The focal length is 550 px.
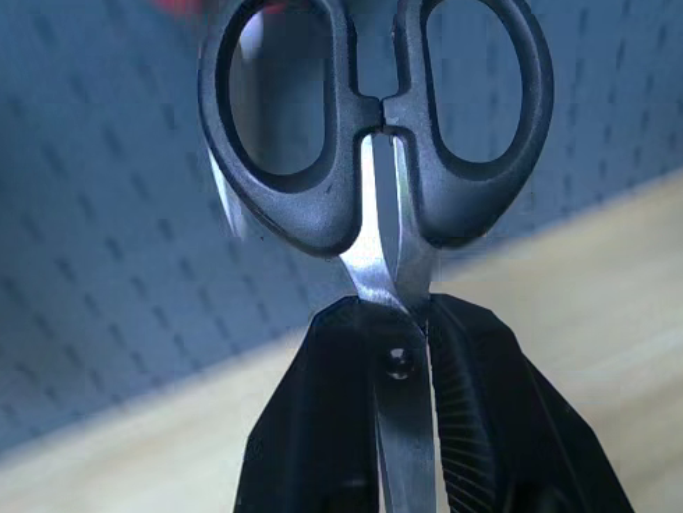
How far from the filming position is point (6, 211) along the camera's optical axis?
0.23m

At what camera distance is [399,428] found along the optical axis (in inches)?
3.74

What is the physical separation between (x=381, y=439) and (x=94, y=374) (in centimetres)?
25.8

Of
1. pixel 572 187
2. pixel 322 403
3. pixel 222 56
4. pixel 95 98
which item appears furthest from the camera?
pixel 572 187

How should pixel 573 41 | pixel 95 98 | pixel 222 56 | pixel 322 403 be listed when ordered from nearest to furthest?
pixel 322 403 → pixel 222 56 → pixel 95 98 → pixel 573 41

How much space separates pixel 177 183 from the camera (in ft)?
0.80

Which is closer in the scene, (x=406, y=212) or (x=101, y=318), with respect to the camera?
(x=406, y=212)

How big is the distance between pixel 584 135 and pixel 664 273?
0.295ft

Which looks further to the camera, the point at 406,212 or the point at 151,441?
the point at 151,441

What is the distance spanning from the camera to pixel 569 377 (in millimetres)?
275

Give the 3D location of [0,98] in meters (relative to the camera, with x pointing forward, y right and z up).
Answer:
(0.204, -0.125, 0.058)

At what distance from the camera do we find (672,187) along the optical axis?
1.097 feet

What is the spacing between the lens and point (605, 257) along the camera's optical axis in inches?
12.46

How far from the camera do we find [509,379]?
0.234 ft

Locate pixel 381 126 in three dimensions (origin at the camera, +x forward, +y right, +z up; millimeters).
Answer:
(90, 6, 21)

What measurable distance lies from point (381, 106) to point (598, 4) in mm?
208

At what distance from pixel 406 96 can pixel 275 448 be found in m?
0.06

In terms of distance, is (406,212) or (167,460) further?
(167,460)

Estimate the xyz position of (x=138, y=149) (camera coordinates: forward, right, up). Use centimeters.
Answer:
(23.0, -8.4, 4.4)

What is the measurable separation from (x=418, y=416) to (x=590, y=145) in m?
0.25

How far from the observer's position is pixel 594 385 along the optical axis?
26.8 centimetres

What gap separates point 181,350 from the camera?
0.31m

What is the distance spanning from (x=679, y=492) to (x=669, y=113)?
194 millimetres
